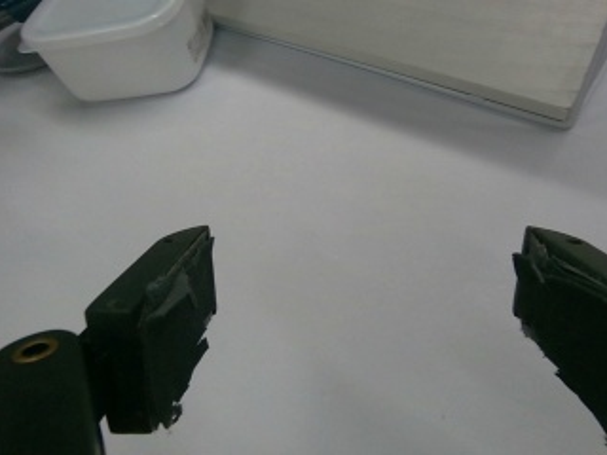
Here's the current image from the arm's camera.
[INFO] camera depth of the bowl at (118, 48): 0.306 m.
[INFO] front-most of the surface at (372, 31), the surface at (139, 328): The surface at (139, 328).
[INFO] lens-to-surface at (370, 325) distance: 0.201 m.
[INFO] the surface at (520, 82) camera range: 0.251 m.
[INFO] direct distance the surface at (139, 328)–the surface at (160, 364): 0.009 m.
